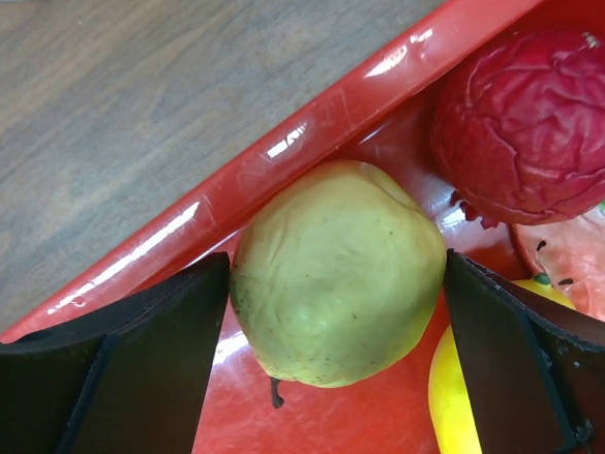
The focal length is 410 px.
### How much lateral travel brings the tool tip in line with the red fruit at <544, 123>? Give it in m. Round it. Return JSON. Use signs: + is left.
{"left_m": -0.06}

### Does the end effector have to travel left to line up with the watermelon slice at <600, 256>? Return JSON.
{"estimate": false}

